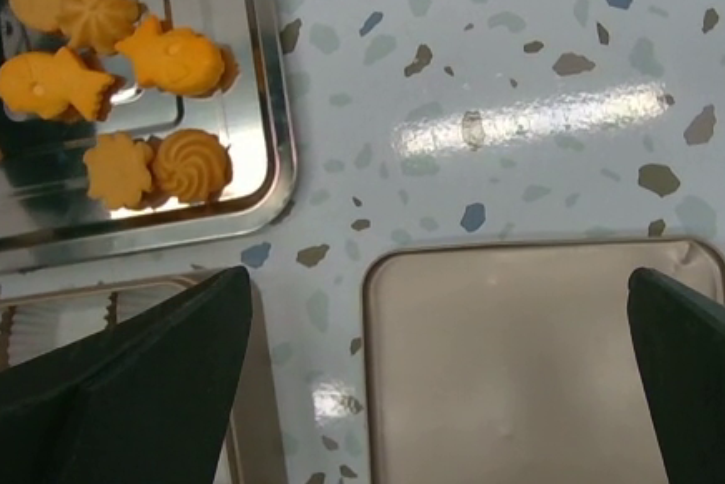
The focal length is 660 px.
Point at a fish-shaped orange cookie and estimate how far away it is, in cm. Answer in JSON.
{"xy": [44, 85], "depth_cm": 35.7}
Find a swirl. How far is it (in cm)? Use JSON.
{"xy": [192, 165], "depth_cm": 34.9}
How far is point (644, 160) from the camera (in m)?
0.334
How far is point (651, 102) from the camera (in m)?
0.334
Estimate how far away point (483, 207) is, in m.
0.344
